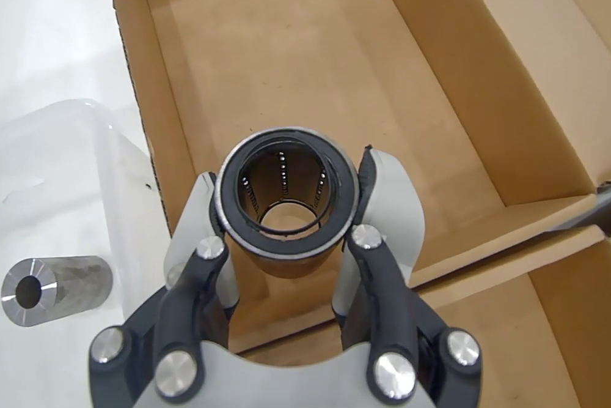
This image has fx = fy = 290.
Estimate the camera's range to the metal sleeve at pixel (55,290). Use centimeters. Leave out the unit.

15.5

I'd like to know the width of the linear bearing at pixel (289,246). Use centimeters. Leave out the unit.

5.2

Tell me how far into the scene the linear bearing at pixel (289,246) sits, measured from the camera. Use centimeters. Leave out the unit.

9.7

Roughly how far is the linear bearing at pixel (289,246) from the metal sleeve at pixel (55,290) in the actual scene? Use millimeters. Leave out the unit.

148

